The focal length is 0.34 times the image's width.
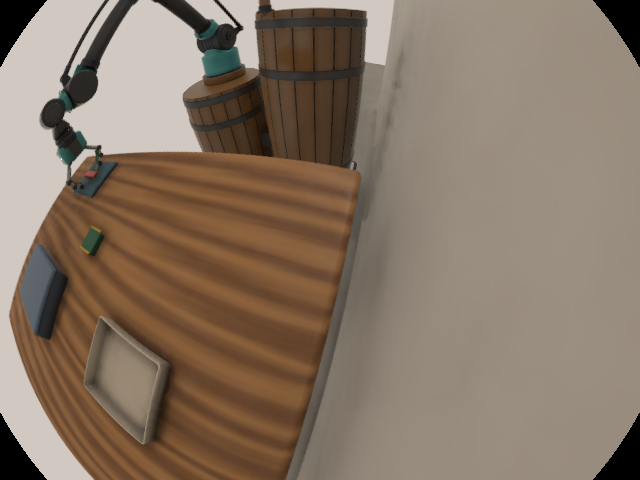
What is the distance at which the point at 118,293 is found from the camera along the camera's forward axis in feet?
0.730

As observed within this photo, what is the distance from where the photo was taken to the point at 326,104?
605 mm

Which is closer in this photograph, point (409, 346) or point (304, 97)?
point (409, 346)

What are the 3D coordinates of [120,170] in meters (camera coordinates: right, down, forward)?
(-0.499, -0.174, 0.367)

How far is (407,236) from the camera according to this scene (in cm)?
22.1

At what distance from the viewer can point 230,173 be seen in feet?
1.089

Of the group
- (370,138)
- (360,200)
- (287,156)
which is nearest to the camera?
(287,156)

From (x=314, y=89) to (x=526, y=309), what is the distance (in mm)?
703

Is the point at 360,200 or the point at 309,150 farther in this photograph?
the point at 360,200

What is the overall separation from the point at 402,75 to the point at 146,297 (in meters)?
0.684

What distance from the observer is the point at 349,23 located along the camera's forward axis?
1.271ft

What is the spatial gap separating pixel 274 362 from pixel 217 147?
92.7 centimetres

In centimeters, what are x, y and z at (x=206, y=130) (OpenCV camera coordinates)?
(-47.5, -45.9, 75.3)

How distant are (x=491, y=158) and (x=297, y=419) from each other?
26.1 cm

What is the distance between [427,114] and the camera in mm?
197

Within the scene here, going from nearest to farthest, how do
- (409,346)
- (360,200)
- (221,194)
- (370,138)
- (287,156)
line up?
(409,346)
(221,194)
(287,156)
(360,200)
(370,138)

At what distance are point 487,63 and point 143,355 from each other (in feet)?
1.368

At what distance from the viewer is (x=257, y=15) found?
0.384 meters

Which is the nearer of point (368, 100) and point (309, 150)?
point (309, 150)

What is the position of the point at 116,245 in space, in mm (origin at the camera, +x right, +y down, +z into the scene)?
(-352, 10, 263)

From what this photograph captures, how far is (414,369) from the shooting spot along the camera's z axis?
116 millimetres

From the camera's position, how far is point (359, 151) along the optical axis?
1.551 metres

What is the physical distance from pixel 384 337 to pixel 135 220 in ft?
1.388
